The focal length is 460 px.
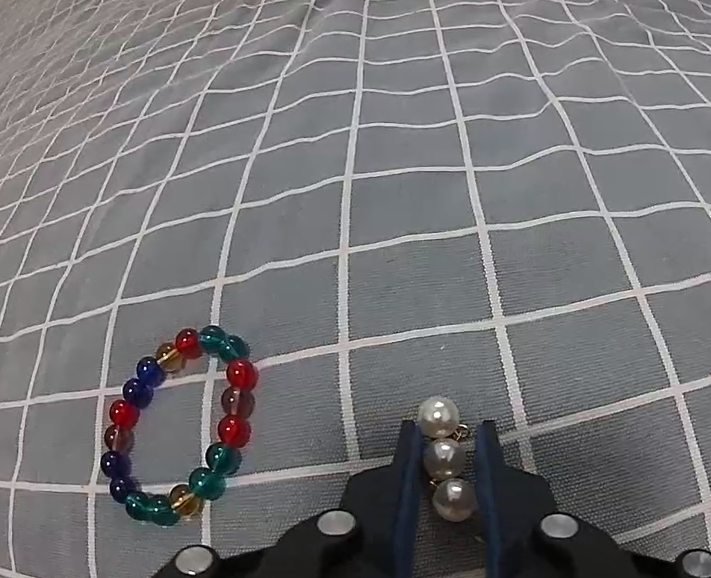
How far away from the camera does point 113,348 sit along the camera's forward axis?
165 mm

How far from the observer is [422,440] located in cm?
12.1

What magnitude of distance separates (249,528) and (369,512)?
0.186 feet

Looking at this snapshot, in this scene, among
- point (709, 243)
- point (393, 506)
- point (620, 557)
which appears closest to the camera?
point (620, 557)

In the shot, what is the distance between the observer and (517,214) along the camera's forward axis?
0.16 m

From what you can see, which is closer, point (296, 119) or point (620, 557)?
point (620, 557)

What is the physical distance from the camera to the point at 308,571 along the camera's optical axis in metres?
0.06

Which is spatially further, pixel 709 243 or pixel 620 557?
pixel 709 243

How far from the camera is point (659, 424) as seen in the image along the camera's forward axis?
0.11 meters

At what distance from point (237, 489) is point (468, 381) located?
0.252ft

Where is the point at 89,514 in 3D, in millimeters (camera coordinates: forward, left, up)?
(129, 99, -75)

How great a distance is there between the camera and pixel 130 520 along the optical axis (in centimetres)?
12.6

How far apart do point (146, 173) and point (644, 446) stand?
0.835ft

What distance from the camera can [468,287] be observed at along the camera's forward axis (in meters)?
0.15

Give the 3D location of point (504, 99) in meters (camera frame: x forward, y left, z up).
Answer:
(0.206, -0.070, 0.095)

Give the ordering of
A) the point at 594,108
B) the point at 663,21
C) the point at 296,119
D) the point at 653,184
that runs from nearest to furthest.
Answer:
1. the point at 653,184
2. the point at 594,108
3. the point at 296,119
4. the point at 663,21

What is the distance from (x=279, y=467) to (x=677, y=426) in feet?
0.39

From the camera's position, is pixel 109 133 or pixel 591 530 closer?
pixel 591 530

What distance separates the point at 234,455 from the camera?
0.426ft

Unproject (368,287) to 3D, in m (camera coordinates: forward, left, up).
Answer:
(0.154, -0.004, 0.000)

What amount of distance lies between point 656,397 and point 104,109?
38.0cm

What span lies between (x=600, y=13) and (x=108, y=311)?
0.35 metres

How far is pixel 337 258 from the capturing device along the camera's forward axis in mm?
164
